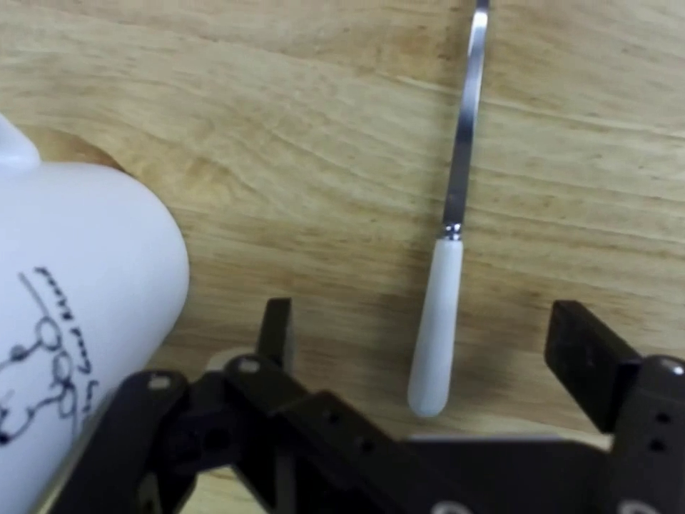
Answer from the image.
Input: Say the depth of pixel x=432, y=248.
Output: 0.17m
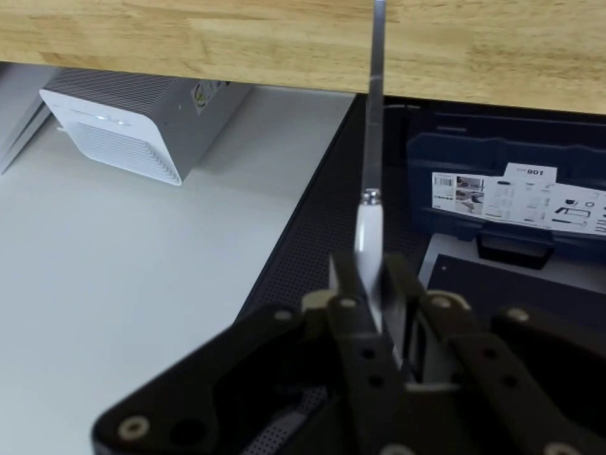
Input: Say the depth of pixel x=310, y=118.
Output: 1.27m
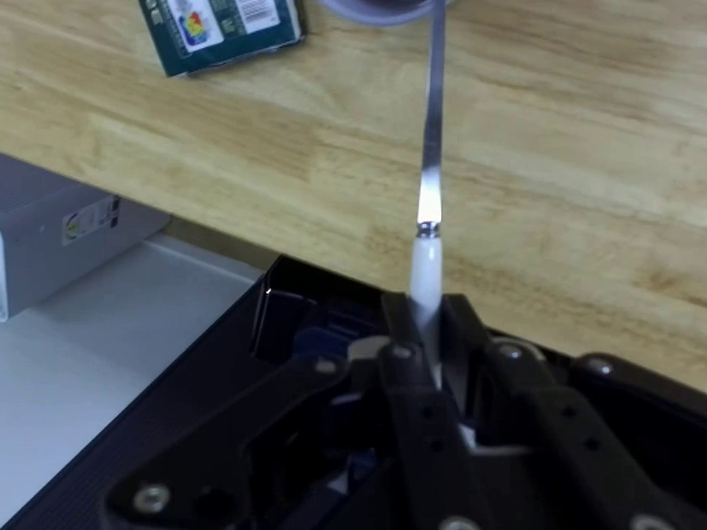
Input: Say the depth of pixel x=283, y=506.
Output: 0.10m
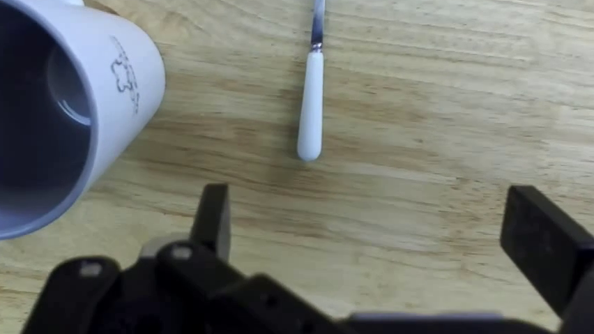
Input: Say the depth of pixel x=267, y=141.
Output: 0.29m
